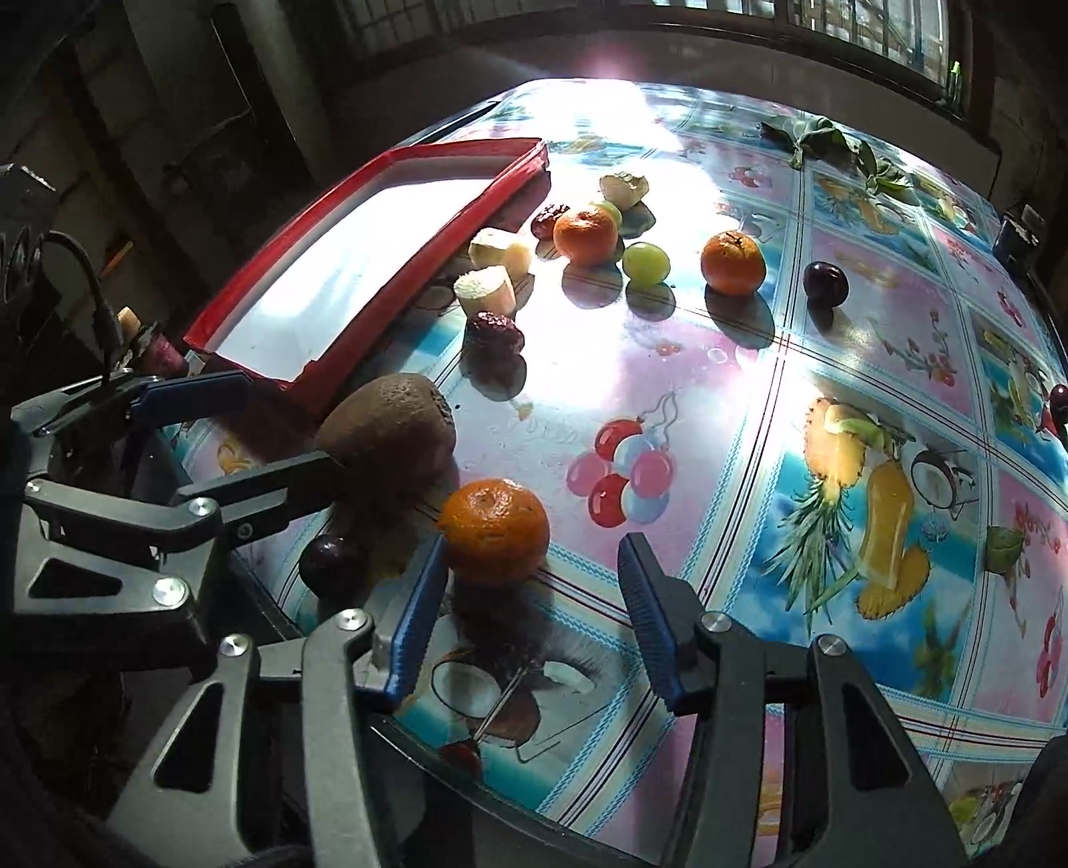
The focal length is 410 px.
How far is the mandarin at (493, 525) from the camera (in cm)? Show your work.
Actual size ≈ 3.4 cm
Edge pixels: (481, 480), (509, 585)
Size in pixels = √((509 - 481)² + (585 - 480)²) = 109 px
Depth = focal length · actual size / size in pixels = 410 · 3.4 / 109 = 12.8 cm
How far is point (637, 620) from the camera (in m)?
0.10
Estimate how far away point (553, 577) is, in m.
0.14
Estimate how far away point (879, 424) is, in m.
0.14
